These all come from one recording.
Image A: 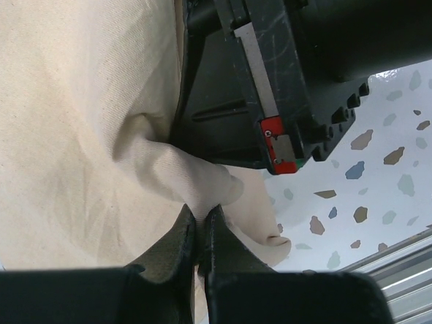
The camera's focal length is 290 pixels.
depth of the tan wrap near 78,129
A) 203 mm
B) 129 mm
A
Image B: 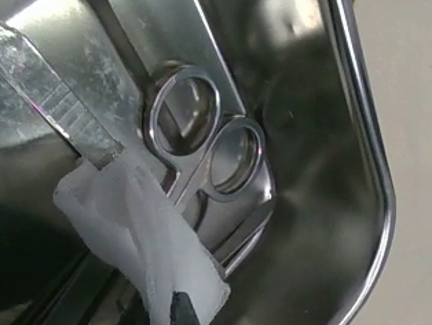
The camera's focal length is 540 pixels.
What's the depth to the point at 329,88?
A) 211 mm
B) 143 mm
B
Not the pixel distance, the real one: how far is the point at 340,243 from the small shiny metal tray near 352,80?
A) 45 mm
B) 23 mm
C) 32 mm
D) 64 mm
D
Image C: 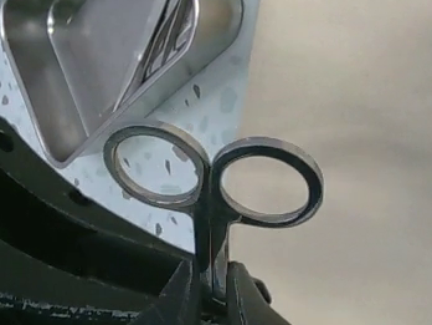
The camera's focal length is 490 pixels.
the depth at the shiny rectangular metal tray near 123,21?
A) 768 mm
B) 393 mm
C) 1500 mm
B
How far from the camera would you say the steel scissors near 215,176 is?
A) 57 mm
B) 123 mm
B
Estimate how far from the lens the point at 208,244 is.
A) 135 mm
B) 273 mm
A
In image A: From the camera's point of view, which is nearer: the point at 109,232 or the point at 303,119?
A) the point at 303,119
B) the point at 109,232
A
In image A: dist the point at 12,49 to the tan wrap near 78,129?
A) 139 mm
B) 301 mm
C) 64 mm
C
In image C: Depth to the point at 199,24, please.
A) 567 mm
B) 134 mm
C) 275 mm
C
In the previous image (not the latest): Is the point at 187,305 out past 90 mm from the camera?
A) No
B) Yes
B
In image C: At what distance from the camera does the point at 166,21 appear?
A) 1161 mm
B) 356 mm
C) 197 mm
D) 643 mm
B
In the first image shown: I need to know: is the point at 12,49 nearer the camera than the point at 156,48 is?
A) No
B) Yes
A
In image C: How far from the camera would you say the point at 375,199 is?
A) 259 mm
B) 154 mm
A
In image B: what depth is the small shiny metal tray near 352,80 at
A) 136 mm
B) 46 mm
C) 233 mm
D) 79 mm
A
